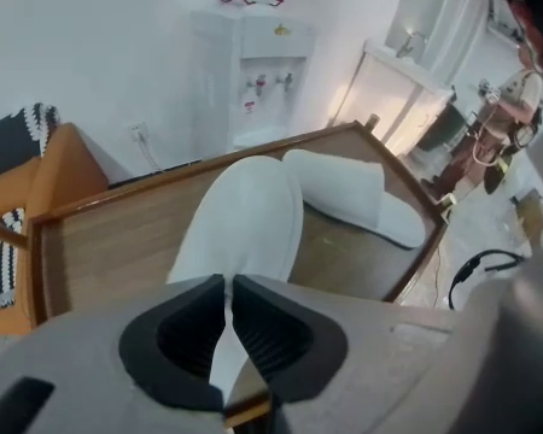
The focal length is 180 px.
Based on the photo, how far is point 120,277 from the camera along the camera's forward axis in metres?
0.16

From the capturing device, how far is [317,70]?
0.83 metres

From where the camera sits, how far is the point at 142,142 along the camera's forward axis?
63.5 centimetres

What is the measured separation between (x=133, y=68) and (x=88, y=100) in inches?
8.26

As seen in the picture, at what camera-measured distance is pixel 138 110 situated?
503 mm

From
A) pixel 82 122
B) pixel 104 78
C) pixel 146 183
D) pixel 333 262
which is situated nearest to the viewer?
pixel 146 183

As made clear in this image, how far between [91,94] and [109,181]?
477 millimetres

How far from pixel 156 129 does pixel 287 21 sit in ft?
2.14

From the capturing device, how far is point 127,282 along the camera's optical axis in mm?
159

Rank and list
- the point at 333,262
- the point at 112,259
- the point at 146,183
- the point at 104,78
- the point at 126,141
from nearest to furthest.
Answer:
the point at 112,259 → the point at 146,183 → the point at 333,262 → the point at 104,78 → the point at 126,141

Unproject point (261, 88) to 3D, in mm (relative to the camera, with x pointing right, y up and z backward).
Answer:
(-15, 385, -469)

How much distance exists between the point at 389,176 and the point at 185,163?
0.92 meters

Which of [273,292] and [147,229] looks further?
[147,229]

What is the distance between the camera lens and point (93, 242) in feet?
0.51

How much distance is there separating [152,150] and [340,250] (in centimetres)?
86.3

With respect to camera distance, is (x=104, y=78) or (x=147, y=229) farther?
(x=104, y=78)

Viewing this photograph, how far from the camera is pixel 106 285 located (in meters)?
0.15

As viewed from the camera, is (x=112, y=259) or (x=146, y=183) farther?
(x=146, y=183)

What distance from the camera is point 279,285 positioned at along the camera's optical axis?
0.335ft

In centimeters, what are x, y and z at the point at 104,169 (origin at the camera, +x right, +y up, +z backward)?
(-78.3, 20.5, -61.3)

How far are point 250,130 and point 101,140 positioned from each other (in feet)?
2.08

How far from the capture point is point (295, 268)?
22.7 cm

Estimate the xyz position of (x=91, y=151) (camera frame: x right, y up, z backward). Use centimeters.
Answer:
(-75.9, 26.0, -50.2)
